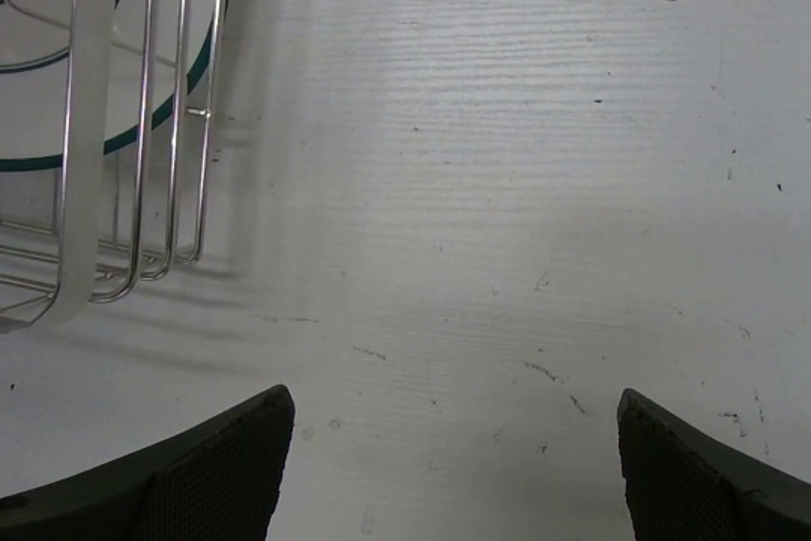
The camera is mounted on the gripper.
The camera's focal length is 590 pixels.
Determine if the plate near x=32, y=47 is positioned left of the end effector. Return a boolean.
true
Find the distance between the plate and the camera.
10.8 inches
